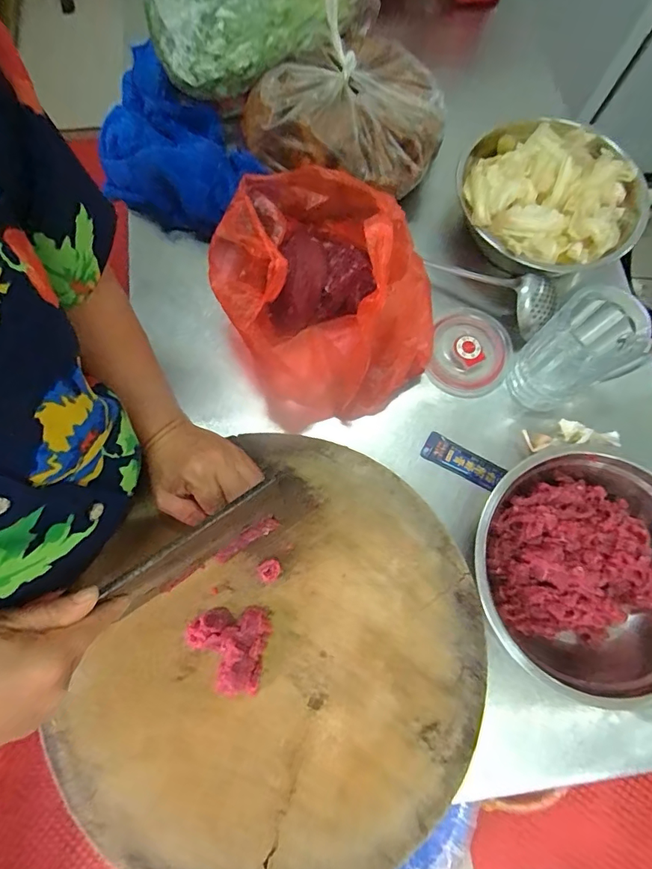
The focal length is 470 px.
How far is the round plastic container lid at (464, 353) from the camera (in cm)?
53.3
